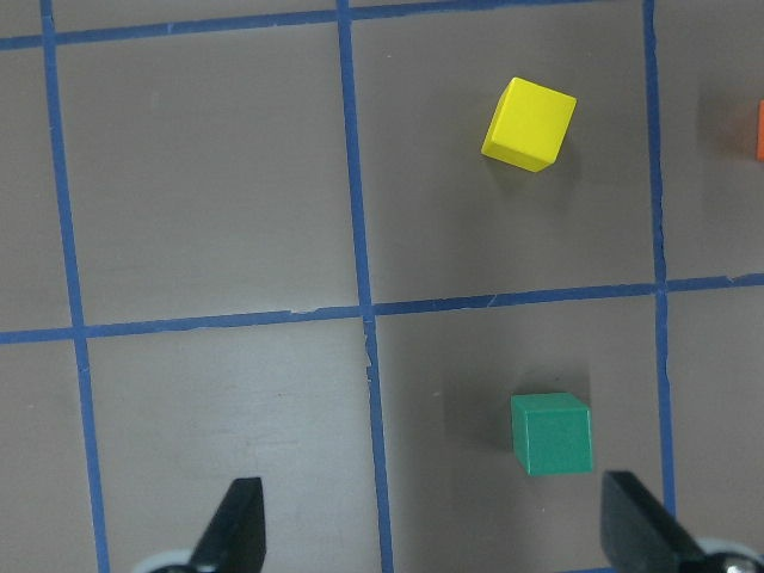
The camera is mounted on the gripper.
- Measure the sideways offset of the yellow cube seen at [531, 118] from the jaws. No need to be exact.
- right by 9 cm
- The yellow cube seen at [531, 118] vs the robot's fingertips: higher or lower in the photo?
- higher
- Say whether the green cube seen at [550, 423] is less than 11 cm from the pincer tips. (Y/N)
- N
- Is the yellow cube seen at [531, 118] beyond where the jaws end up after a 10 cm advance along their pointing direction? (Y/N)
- Y
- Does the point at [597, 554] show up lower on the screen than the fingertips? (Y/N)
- Y
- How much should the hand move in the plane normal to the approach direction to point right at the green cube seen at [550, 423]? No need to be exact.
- right by 11 cm and down by 7 cm
